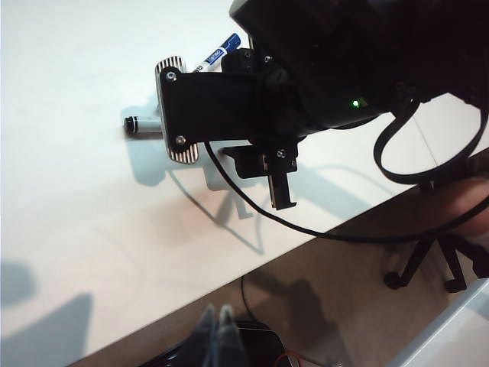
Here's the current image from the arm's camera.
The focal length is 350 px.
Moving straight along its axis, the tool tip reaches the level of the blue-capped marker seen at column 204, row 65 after 33 cm.
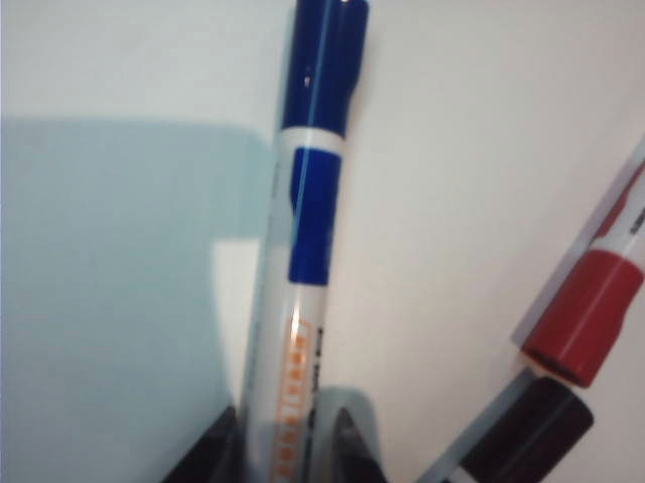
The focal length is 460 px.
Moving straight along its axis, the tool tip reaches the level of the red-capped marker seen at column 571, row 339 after 2 cm.
